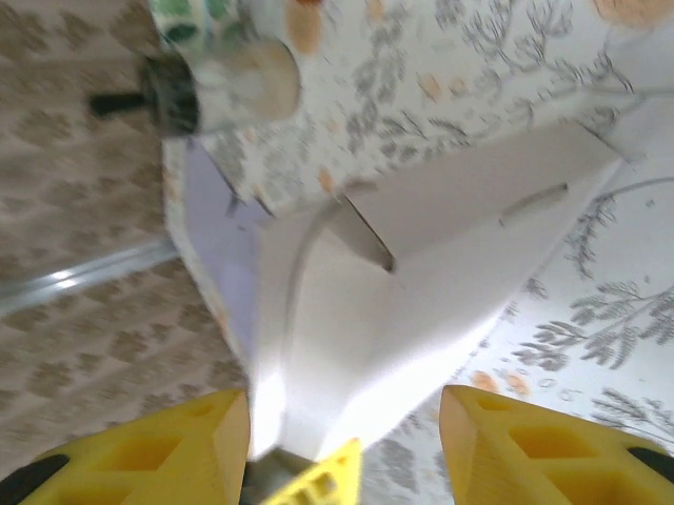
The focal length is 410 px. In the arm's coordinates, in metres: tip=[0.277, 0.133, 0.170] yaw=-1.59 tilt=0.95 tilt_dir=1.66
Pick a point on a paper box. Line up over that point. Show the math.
Paper box: pixel (361, 295)
Spot straight below the gripper: (641, 223)
Error right in the picture ≈ -0.026 m
Error up in the picture ≈ 0.005 m, ignoring height (the point only appears below the landing spot because of the viewpoint)
Picture right, in the arm's axes = (cos(yaw), sin(yaw)) = (cos(-1.59), sin(-1.59)) = (-0.019, -1.000)
Picture up, in the arm's axes = (-sin(yaw), cos(yaw)) = (1.000, -0.019)
Move = error right × picture right + error up × picture up = -0.026 × (-0.019, -1.000) + 0.005 × (1.000, -0.019) = (0.005, 0.026) m
New position = tip + move = (0.277, 0.133) + (0.005, 0.026) = (0.282, 0.159) m
Distance to move = √(0.005² + 0.026²) = 0.026 m
Lined up before moving (within 0.02 m)? 0.026 ≥ 0.02, so no
